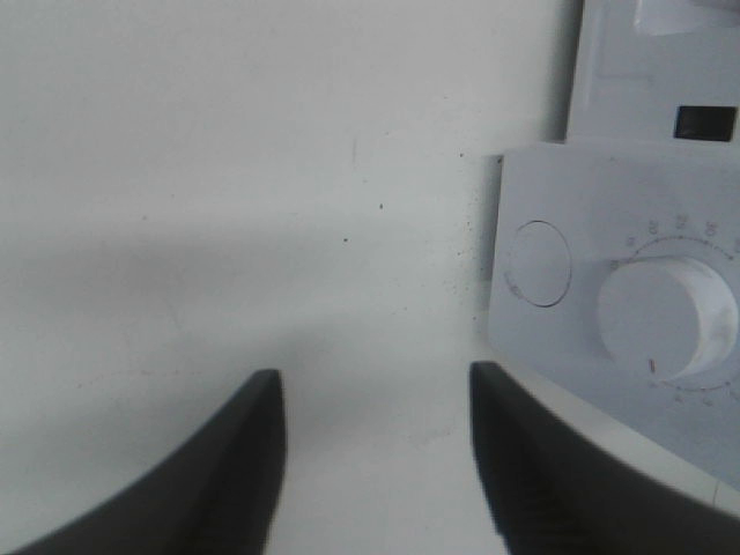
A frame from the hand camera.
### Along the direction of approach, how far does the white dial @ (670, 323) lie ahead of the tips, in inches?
2.1 inches

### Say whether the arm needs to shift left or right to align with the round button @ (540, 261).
Right

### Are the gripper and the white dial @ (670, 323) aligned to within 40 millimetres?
No

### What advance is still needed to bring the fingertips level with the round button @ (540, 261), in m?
0.120 metres

